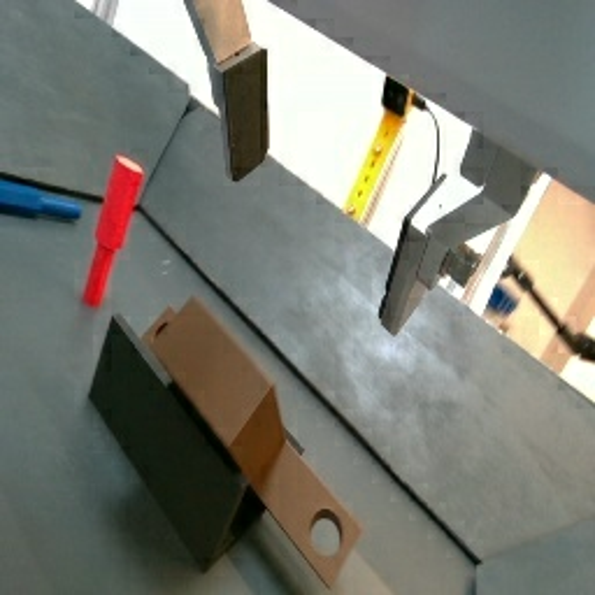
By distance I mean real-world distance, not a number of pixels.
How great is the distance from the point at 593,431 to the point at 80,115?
68.0cm

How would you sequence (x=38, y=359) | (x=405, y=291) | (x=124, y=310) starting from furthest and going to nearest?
(x=124, y=310), (x=38, y=359), (x=405, y=291)

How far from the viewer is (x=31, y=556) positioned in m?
0.160

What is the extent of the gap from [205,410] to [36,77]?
0.444m

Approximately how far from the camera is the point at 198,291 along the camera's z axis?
462 mm

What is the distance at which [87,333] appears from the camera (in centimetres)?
28.7

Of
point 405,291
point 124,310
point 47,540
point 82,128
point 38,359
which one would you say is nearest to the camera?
point 405,291

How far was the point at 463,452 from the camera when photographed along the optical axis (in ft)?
1.269

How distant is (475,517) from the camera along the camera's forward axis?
0.359 m

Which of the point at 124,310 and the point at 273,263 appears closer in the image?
the point at 124,310

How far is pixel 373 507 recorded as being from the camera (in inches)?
12.72

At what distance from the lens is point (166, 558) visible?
191 mm

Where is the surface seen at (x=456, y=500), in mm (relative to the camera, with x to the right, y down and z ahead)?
(168, 153, 366)

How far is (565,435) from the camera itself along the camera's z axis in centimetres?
39.1

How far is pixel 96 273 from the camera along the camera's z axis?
1.023ft

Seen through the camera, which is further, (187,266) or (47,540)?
(187,266)

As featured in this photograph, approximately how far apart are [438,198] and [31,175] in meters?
0.474

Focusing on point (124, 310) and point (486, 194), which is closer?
point (486, 194)

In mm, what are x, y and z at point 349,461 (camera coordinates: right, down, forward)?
(59, 120, 361)

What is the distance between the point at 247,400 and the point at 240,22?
11.9 cm

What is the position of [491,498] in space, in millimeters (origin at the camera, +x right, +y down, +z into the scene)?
(204, 151, 366)

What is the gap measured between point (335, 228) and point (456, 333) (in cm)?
19.1

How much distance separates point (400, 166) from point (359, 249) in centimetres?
16.3
